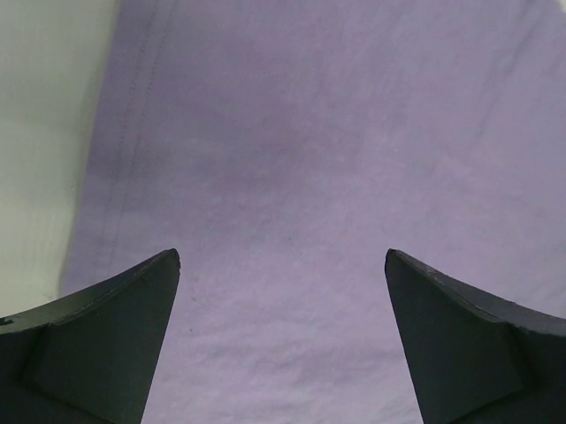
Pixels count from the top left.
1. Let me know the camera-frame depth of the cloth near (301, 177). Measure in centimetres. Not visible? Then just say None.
approx. 19.4cm
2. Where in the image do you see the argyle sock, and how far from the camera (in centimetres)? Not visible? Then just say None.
None
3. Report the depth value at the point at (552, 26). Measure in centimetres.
approx. 20.7cm
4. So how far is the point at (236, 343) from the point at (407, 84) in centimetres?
approx. 18.9cm
